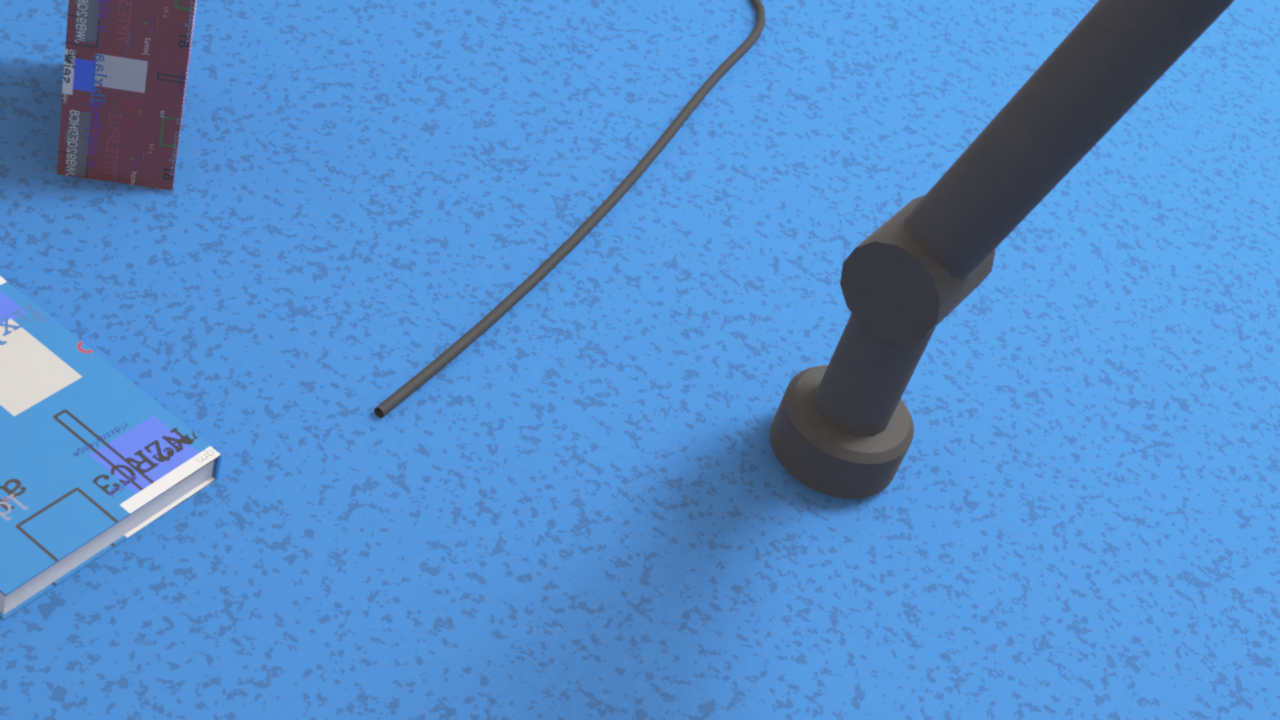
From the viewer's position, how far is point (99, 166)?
1041 millimetres

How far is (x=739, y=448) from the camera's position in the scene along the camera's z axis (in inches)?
40.43

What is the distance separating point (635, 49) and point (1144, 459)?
16.24 inches

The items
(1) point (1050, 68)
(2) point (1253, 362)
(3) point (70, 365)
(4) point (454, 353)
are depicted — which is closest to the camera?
(1) point (1050, 68)

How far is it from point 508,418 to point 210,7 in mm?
355

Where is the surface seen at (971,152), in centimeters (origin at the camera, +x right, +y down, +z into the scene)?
(14.9, -9.3, 89.0)

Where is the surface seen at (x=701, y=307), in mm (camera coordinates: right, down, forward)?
(34, -29, 1099)

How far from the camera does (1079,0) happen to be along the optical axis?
1452 millimetres

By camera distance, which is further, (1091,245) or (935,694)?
(1091,245)

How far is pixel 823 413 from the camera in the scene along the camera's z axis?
100.6 centimetres

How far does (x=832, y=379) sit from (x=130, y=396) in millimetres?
342

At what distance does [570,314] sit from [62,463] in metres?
0.295

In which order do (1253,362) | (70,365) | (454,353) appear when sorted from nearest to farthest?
1. (70,365)
2. (454,353)
3. (1253,362)

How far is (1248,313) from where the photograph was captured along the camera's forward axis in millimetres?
1226

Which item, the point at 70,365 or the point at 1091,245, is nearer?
the point at 70,365

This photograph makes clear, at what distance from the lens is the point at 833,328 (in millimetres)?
1115

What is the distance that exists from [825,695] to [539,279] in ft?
0.943

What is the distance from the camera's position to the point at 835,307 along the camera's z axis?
3.703 ft

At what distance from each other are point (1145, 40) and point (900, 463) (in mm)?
291

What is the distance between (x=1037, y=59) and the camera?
1378mm

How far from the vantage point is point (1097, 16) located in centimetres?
82.2

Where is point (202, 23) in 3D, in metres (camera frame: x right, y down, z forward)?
(-0.258, -0.198, 1.168)
